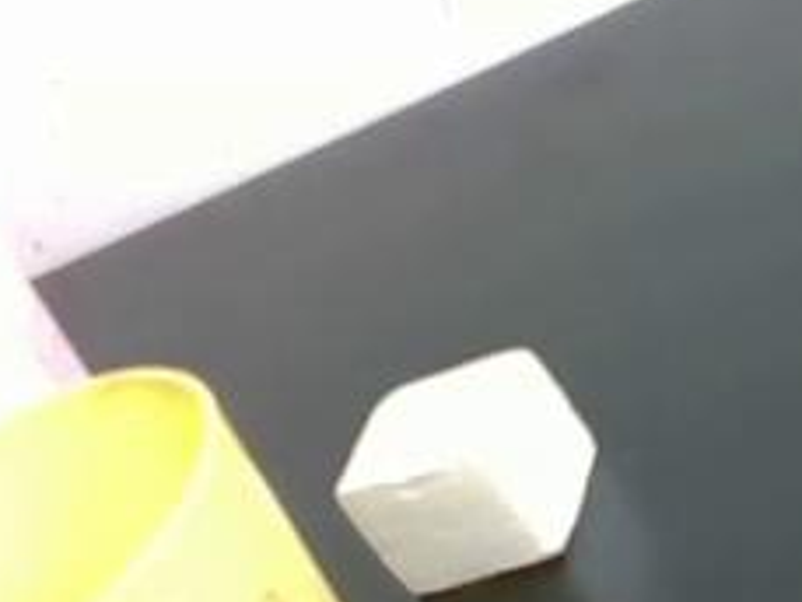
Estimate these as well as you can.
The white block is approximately 4.1 centimeters in width.
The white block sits 31.8 centimeters from the camera.
